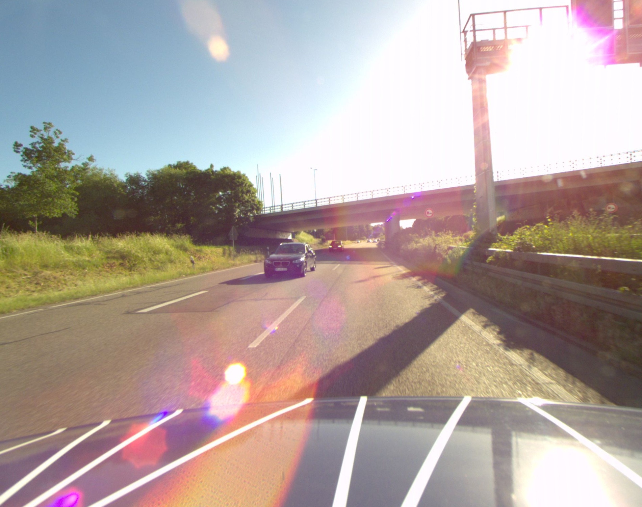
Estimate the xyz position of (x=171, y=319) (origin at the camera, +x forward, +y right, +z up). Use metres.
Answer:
(7.62, -3.32, -1.50)

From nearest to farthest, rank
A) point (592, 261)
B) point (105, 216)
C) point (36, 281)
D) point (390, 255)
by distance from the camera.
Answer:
1. point (592, 261)
2. point (36, 281)
3. point (390, 255)
4. point (105, 216)

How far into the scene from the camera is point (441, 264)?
41.1 feet

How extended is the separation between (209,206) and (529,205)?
51059 mm

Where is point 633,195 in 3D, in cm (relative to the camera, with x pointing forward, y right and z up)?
(2692, 3190, 591)

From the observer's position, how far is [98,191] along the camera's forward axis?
1627 inches

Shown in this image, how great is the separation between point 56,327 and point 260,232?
5462cm

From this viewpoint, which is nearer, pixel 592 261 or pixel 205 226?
pixel 592 261

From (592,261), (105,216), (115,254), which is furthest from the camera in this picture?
(105,216)

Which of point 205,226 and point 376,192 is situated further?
point 205,226

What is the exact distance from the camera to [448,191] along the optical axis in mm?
34929

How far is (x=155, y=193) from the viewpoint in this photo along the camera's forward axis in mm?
45462

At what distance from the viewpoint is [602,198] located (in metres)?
31.1

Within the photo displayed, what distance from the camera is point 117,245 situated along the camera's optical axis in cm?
2507

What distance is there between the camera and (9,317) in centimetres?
913

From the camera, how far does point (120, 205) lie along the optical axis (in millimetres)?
41453

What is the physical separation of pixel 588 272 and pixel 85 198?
51.5 m

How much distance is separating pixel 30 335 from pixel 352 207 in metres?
39.2

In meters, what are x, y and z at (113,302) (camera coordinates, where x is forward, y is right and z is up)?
(10.53, -6.24, -1.49)

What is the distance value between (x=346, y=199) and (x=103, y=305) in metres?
35.1

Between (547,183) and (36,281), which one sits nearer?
(36,281)

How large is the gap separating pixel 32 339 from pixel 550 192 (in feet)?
146

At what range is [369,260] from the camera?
78.6 feet
